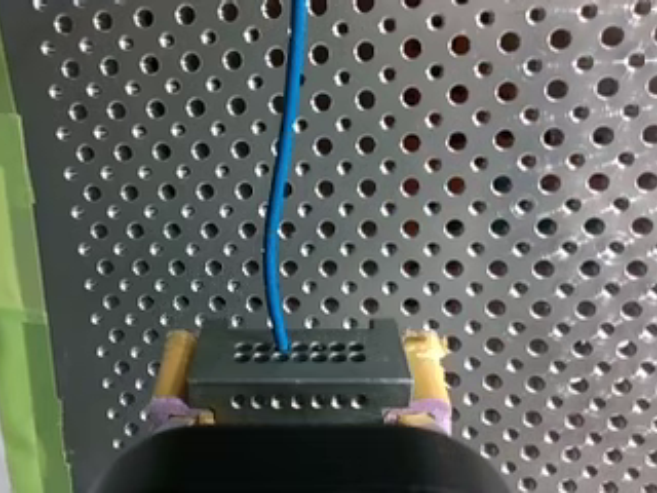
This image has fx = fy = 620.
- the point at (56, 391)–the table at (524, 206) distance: 276 millimeters
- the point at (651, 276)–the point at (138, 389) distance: 269 millimeters
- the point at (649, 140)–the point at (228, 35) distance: 188 millimeters
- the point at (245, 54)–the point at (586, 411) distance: 240 millimeters
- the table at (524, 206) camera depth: 290 millimeters
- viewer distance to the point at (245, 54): 282 millimeters
